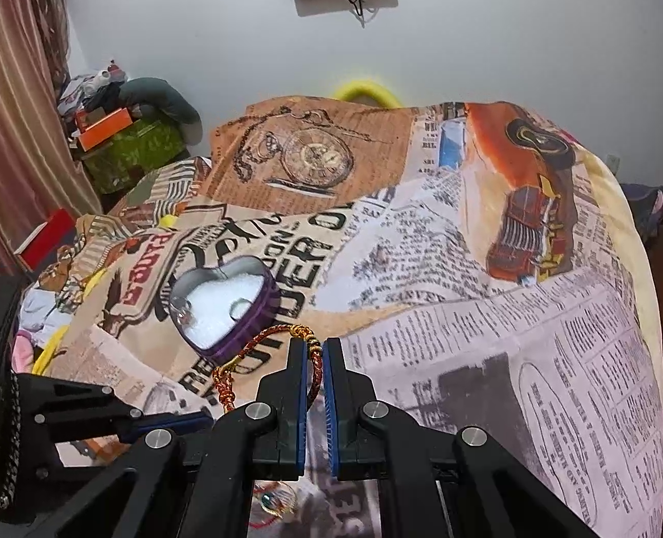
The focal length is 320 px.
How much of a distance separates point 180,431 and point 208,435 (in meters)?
0.115

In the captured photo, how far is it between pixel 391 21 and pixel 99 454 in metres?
1.444

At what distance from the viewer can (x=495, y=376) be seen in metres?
0.185

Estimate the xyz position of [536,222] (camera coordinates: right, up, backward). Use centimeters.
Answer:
(27.7, 6.2, -35.8)

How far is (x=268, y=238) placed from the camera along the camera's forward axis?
340 mm

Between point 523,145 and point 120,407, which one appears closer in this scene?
point 120,407

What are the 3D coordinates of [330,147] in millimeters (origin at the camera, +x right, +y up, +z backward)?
(1, 225, -562)

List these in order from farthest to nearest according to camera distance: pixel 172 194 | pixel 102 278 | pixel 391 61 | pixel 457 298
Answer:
pixel 391 61 → pixel 172 194 → pixel 102 278 → pixel 457 298

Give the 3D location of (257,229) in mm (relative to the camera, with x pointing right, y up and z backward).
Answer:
(-98, 53, -412)

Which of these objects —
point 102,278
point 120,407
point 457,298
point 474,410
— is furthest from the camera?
point 102,278

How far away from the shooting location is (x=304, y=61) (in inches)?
46.20

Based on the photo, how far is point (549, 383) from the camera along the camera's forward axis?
0.178m

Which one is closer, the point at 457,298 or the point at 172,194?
the point at 457,298

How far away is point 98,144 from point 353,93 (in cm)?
124.9

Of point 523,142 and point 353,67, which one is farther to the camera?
point 353,67

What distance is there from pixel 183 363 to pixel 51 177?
1771 millimetres

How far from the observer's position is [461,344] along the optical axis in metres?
0.199

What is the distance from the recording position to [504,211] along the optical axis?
0.355m

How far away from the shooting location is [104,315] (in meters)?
0.314

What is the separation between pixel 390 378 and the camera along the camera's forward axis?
188 mm

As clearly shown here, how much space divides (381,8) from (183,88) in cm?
109.7

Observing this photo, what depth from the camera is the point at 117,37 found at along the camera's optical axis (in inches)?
45.52

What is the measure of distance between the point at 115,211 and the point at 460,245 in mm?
1171
